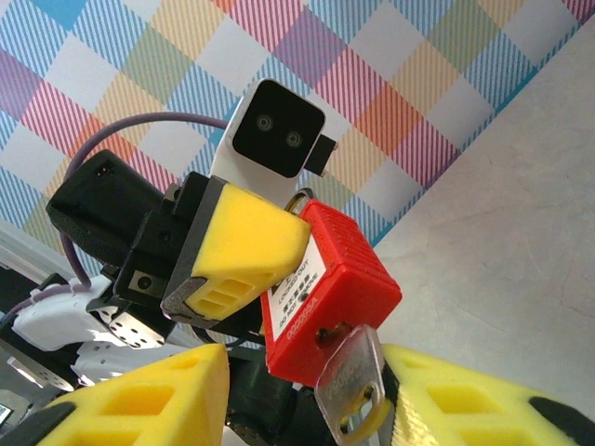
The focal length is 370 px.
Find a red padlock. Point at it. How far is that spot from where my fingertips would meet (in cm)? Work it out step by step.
Where the fingertips would meet: at (299, 361), depth ≈ 9.3 cm
Red padlock: at (330, 280), depth ≈ 9.0 cm
Forward = object depth - fingertip depth = 9.0 - 9.3 = -0.3 cm
Right of the fingertips ≈ 0.8 cm
Down from the fingertips ≈ -2.1 cm
Straight-line distance = √(forward² + right² + down²) = √((-0.3)² + 0.8² + (-2.1)²) = 2.3 cm
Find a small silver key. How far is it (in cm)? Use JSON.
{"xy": [350, 372], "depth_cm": 8.5}
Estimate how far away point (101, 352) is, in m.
0.38
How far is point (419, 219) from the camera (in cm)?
57.2
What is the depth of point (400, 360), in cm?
7.8
